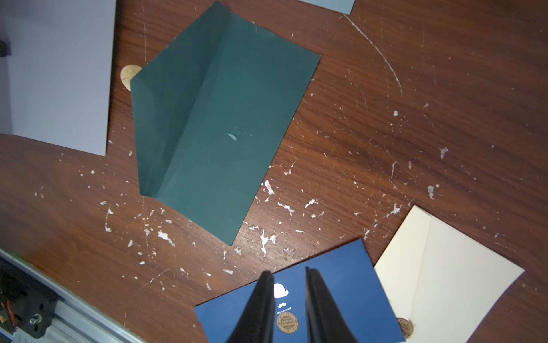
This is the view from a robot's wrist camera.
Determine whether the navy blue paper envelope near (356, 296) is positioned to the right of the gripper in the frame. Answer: yes
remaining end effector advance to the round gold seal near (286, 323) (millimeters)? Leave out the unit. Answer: 61
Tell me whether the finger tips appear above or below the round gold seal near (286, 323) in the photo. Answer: above
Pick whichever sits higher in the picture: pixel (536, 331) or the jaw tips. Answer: the jaw tips
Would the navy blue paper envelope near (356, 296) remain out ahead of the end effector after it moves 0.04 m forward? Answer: yes
